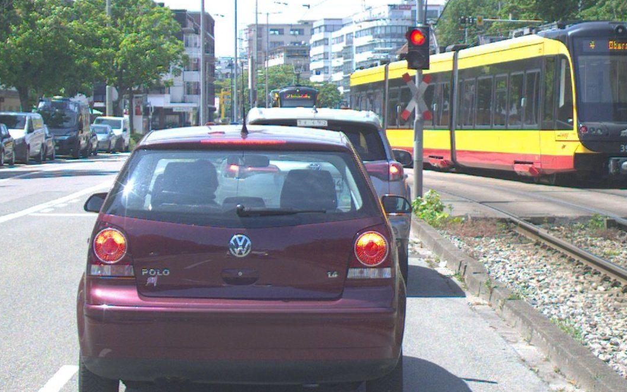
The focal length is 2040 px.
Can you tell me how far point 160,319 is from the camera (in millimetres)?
9535

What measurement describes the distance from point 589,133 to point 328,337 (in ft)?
107

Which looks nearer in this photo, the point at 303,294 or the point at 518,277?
the point at 303,294

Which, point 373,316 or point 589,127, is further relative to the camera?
point 589,127

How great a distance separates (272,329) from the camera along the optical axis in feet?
31.6

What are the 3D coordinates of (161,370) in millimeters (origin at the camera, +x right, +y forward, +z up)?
(-716, 9573, -810)

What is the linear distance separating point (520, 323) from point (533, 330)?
2.03ft

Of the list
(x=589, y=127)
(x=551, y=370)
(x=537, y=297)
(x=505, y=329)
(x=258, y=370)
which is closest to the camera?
(x=258, y=370)

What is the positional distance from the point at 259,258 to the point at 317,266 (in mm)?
273

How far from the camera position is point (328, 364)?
31.4 ft

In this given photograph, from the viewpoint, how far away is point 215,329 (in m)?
9.61

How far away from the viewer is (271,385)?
954 cm

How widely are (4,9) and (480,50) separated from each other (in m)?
27.2

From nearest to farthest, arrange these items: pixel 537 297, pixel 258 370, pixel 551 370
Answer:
pixel 258 370 < pixel 551 370 < pixel 537 297

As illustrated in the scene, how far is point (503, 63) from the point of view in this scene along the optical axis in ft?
166

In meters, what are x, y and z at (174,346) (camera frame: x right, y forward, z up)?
(-0.65, 9.56, -0.70)

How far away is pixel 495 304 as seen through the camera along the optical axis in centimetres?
1730

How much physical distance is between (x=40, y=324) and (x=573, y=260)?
29.4 feet

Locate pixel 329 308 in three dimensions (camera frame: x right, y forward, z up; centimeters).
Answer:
(8, 959, -52)

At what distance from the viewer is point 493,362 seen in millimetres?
13097

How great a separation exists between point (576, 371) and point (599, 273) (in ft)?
26.0

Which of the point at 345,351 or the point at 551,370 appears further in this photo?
the point at 551,370

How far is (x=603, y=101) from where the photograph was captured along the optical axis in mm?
41428
